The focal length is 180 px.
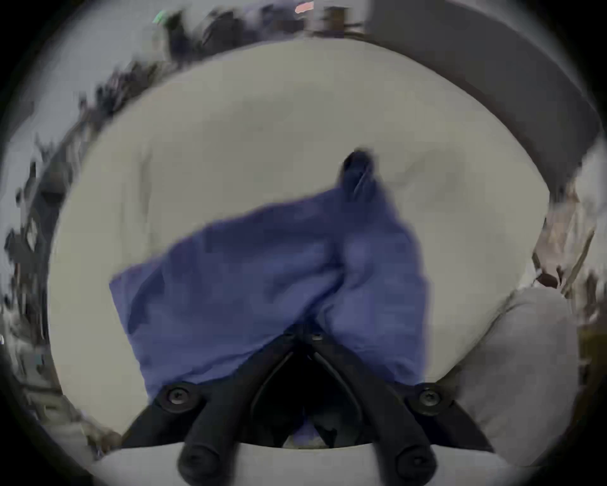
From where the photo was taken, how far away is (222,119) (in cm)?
24.3

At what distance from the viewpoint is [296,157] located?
0.617ft

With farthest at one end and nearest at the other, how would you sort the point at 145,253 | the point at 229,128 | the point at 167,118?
the point at 167,118
the point at 229,128
the point at 145,253

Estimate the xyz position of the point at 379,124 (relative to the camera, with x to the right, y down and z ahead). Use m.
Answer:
(0.103, -0.162, 0.197)

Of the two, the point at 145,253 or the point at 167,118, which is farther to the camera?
the point at 167,118

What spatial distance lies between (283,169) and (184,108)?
0.403 m

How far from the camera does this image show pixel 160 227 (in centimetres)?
18.7

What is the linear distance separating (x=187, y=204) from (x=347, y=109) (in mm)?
256

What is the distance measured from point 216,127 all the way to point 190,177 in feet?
0.350

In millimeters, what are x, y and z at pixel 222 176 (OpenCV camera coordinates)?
(-99, -82, 195)

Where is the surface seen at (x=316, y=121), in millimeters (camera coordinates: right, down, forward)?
(17, -164, 206)

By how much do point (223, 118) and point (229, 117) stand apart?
12 mm

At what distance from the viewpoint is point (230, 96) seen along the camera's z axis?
276 mm

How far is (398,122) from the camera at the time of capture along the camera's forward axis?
7.80 inches

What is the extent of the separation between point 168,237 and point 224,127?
7.47 inches

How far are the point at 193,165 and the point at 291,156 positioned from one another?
0.147 m

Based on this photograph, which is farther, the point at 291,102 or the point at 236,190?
the point at 291,102

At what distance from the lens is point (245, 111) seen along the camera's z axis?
240mm

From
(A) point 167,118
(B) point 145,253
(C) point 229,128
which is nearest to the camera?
(B) point 145,253

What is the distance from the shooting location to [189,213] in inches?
7.33

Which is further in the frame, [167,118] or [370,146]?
[167,118]

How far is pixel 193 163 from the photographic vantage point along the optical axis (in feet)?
0.701

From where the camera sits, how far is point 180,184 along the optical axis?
204mm
